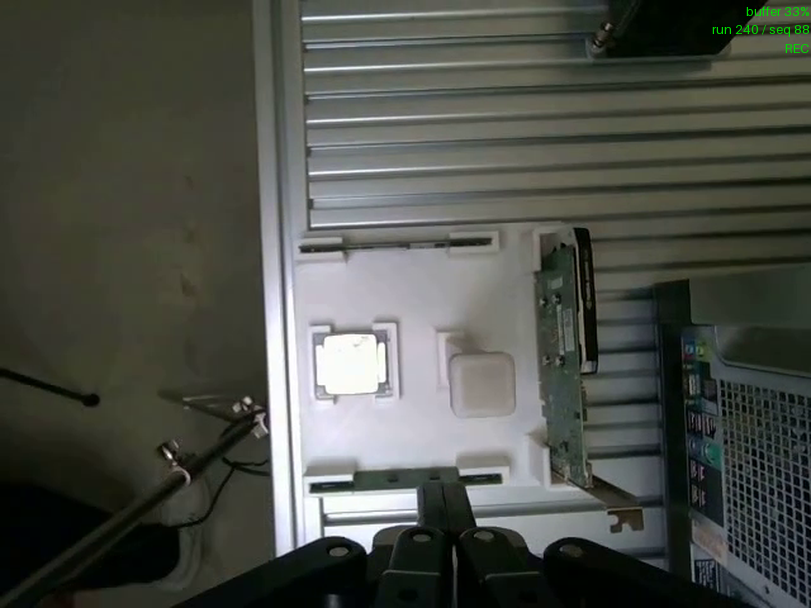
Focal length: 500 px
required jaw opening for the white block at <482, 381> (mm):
29
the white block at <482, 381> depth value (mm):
226
